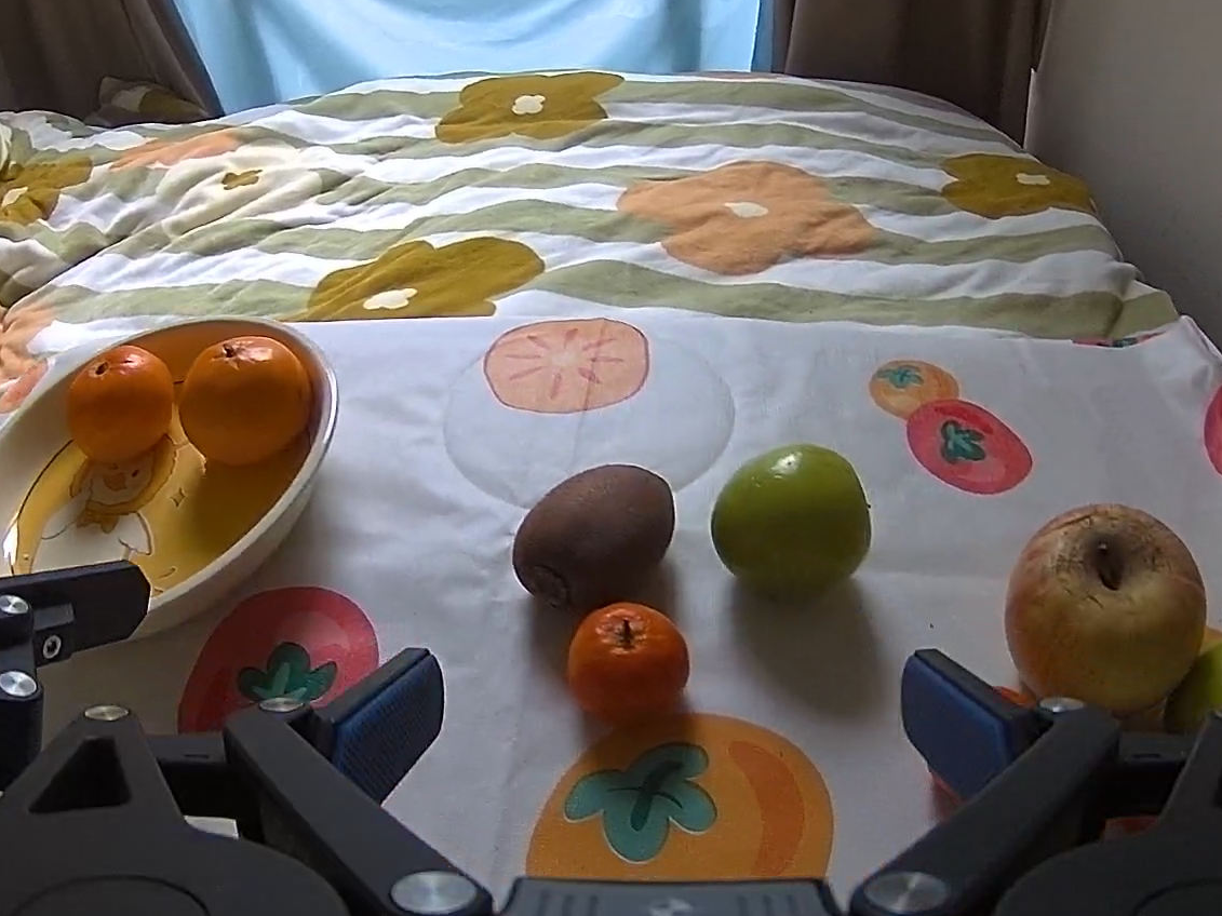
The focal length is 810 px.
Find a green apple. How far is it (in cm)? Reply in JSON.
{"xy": [792, 519], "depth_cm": 26.5}
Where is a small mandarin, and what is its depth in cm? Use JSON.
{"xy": [627, 659], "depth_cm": 24.0}
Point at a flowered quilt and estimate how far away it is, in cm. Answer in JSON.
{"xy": [549, 216], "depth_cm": 87.5}
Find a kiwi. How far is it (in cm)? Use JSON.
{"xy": [594, 531], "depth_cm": 26.9}
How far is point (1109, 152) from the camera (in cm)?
109.2
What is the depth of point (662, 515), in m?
0.285
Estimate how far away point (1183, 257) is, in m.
0.942
